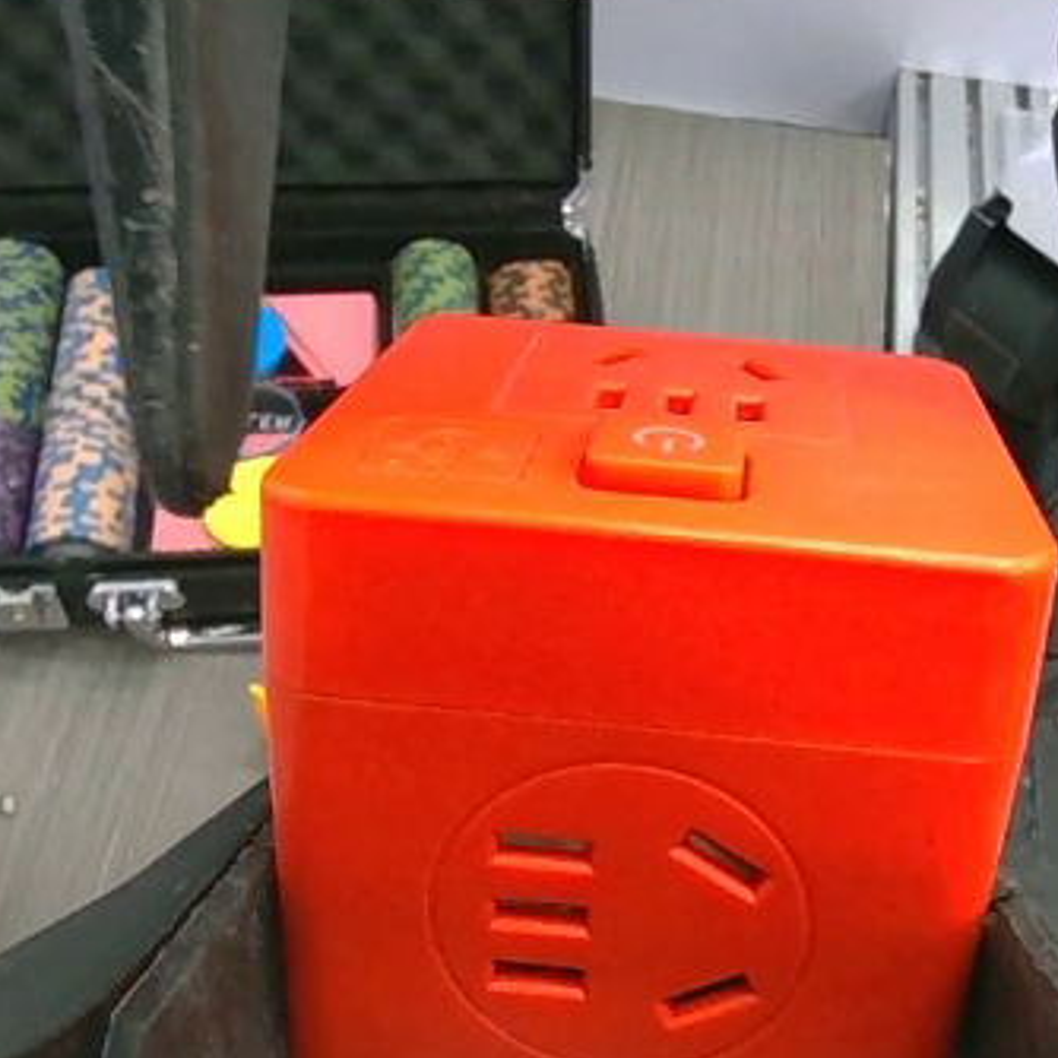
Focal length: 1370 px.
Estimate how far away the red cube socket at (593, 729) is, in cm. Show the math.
Actual size ≈ 5.8 cm
Opposite edges: (266, 698), (1016, 771)
Size in pixels = √((1016 − 266)² + (771 − 698)²) = 754 px
Depth = focal length × actual size / size in pixels = 1370 × 5.8 / 754 = 10.5 cm
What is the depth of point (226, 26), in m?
0.122
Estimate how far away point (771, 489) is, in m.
0.106
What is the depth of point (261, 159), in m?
0.135
